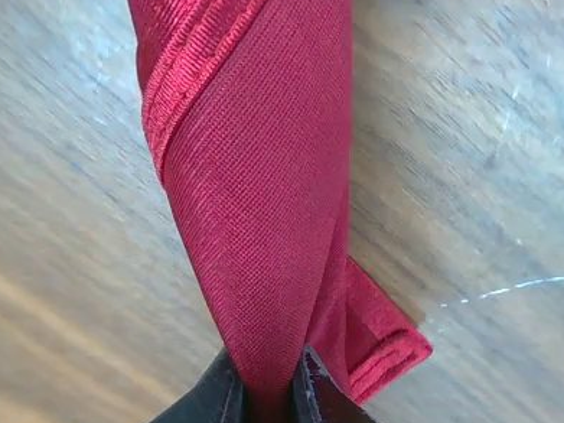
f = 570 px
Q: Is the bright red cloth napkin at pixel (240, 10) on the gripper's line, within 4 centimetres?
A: No
